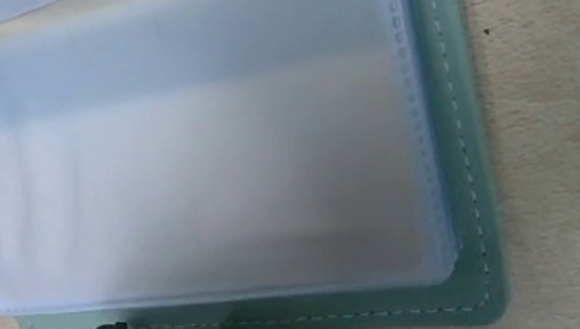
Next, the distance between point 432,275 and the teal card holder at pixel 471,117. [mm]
26
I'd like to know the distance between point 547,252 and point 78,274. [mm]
84
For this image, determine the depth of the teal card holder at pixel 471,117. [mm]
112
